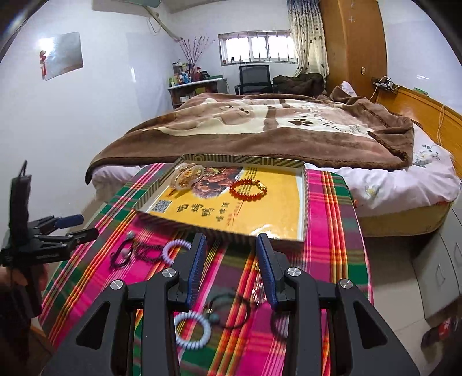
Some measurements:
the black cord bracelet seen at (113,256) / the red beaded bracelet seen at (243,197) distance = 0.287 meters
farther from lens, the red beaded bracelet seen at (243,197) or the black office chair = The black office chair
